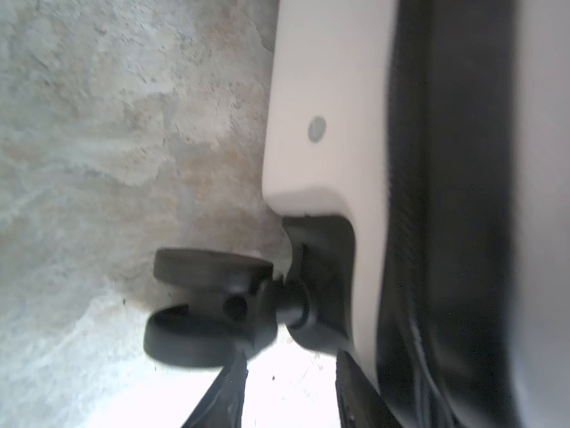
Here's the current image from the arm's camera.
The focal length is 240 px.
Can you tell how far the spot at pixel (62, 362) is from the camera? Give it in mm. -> 107mm.
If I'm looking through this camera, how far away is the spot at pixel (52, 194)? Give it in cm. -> 10.9cm.
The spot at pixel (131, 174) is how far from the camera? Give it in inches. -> 4.9in.
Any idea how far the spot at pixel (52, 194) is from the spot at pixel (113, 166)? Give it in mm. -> 26mm.
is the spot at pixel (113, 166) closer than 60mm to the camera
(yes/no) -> No.
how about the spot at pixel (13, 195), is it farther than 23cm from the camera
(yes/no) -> No.
